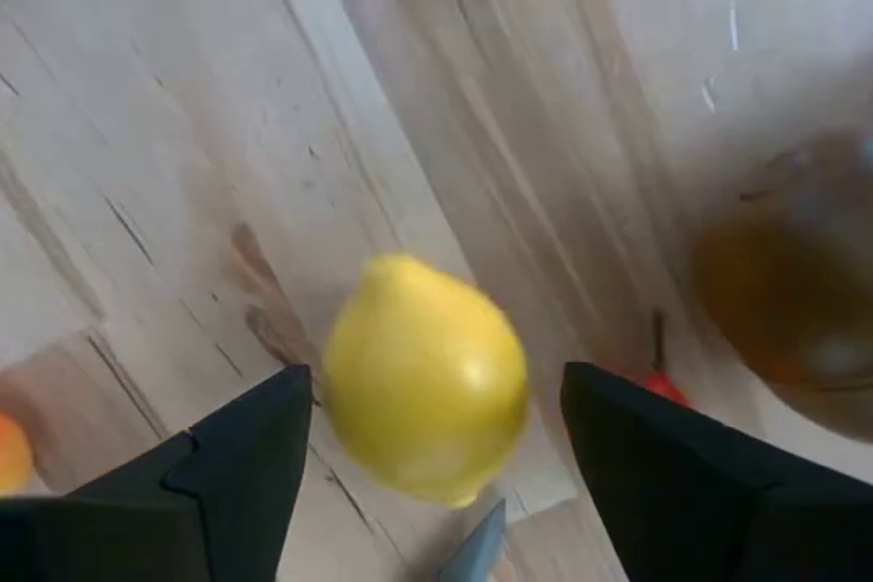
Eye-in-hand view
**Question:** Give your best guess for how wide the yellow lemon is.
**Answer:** 4.4 centimetres.

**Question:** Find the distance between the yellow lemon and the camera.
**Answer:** 9.9 centimetres.

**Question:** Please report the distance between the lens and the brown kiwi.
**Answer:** 9.4 centimetres.

